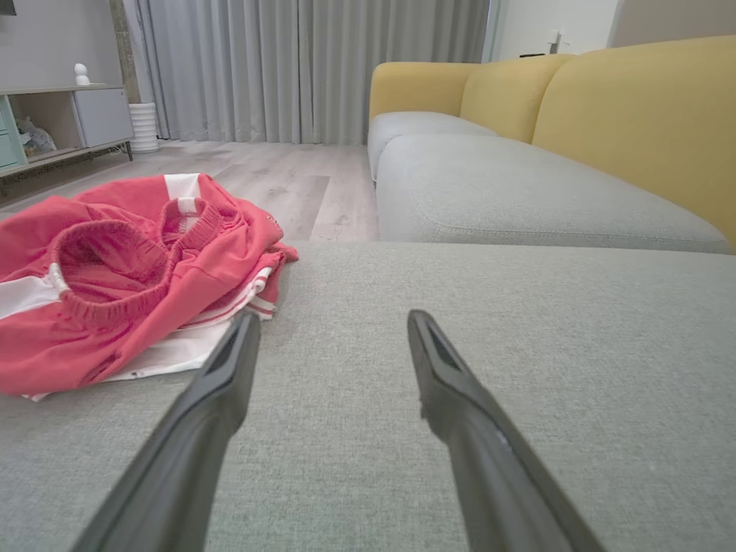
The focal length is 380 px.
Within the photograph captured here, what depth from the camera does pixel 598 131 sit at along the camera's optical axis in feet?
3.84

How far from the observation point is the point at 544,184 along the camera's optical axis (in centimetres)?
77.4

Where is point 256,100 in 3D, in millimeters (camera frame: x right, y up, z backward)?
(-1026, 1615, -3422)

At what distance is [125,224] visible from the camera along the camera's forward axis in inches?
9.48

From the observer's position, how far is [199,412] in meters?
0.07

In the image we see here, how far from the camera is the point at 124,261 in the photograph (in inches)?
9.80

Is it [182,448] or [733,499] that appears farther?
[733,499]

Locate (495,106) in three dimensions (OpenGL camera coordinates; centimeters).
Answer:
(64.5, 86.0, -199.8)

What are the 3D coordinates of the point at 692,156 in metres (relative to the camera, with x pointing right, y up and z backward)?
(0.676, 0.250, -0.829)

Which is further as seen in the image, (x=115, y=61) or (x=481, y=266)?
(x=115, y=61)

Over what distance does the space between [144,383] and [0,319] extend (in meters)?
0.08

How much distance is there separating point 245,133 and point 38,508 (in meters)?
3.83

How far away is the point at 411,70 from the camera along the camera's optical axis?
2.64m

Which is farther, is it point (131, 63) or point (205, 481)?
point (131, 63)

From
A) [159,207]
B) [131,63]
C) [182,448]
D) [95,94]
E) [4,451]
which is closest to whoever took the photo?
[182,448]

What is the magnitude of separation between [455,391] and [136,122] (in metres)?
3.36

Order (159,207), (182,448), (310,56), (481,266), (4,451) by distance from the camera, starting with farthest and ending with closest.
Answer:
1. (310,56)
2. (481,266)
3. (159,207)
4. (4,451)
5. (182,448)

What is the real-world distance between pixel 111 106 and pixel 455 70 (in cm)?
228.0

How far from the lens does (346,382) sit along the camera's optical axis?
0.22m

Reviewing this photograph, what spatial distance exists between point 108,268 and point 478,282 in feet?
0.97

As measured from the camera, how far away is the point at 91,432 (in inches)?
7.17

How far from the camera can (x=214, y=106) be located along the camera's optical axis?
342.2 cm

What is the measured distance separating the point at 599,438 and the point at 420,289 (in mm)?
166
